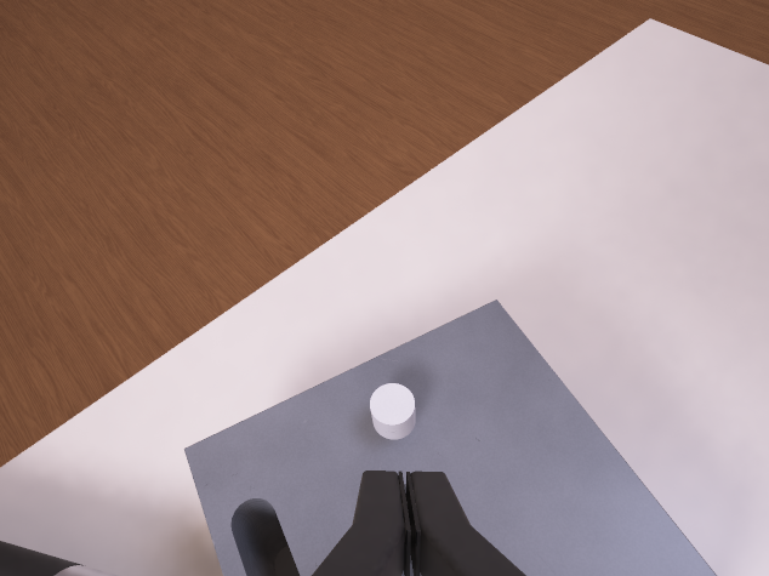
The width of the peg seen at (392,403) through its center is 1.6 centimeters.
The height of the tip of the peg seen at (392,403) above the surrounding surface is 1.4 centimeters.
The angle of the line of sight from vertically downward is 36 deg.
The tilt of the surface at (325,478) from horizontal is 0 deg.
